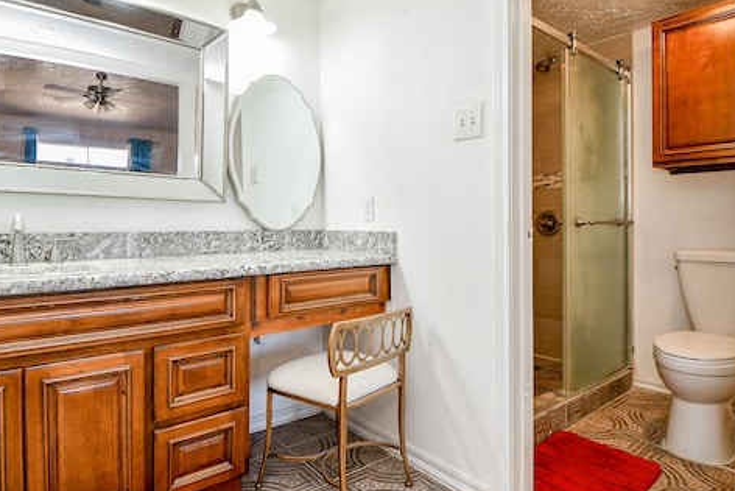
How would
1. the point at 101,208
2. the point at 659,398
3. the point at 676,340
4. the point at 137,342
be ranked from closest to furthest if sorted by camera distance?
the point at 137,342
the point at 101,208
the point at 676,340
the point at 659,398

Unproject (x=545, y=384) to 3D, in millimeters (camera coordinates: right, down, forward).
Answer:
(972, 749, 2553)

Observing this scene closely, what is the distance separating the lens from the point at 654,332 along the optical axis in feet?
8.80

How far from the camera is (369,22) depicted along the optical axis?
6.61ft

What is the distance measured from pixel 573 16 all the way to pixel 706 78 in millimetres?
731

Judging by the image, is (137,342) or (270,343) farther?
(270,343)

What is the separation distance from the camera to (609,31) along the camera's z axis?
2649mm

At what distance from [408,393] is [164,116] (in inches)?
60.3

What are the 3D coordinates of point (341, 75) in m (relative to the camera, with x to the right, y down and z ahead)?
(-0.13, -0.84, 2.19)

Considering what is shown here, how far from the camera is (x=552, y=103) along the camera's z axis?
8.64 feet

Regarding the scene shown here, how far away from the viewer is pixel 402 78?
1857 millimetres

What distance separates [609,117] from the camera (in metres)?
2.56

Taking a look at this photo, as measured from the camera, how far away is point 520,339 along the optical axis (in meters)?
1.57

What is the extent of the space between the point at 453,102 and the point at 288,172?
924mm

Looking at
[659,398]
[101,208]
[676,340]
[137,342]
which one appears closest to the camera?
[137,342]

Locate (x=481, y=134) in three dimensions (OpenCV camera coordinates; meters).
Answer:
(0.39, -0.39, 1.56)

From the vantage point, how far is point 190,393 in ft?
4.76

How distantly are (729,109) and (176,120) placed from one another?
2.47 m

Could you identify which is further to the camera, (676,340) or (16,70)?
(676,340)

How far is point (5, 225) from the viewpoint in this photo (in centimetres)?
158

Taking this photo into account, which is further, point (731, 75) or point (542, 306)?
point (542, 306)

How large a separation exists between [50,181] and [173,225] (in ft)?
1.51

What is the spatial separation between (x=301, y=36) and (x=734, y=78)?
2.04m
